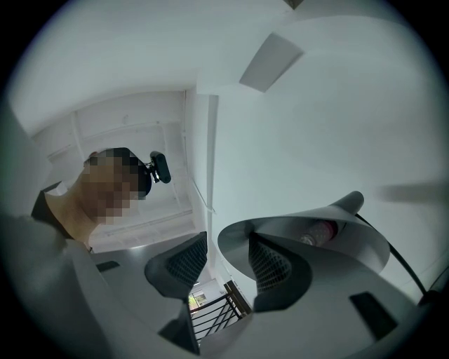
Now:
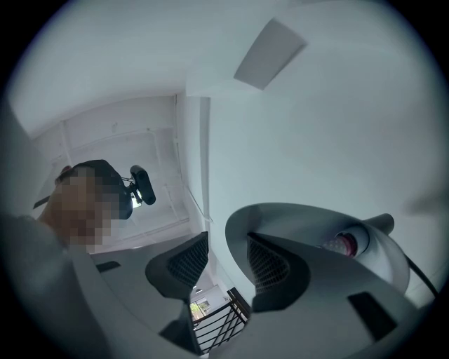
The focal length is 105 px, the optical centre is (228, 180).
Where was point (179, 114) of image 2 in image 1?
[188, 109]
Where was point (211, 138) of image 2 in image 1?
[218, 133]
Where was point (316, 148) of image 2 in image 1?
[306, 145]
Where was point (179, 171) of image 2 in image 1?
[186, 164]
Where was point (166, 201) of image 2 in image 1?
[171, 193]
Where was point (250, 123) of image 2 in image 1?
[253, 121]
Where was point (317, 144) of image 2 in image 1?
[307, 141]
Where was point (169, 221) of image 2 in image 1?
[173, 212]
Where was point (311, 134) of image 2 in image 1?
[302, 133]
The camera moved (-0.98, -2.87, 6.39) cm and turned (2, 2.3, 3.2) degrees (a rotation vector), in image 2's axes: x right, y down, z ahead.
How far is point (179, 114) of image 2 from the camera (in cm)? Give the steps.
In image 1: (188, 109)
Lens distortion: too large to triangulate
Depth ≈ 107.4 cm
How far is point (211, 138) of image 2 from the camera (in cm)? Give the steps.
In image 1: (218, 133)
Lens distortion: small
Without the rotation = (218, 133) rotated by (-2, -2.3, -3.2) degrees = (211, 138)
Shift in x = 211 - 211 = 0 px, too small to triangulate
Depth ≈ 70.3 cm
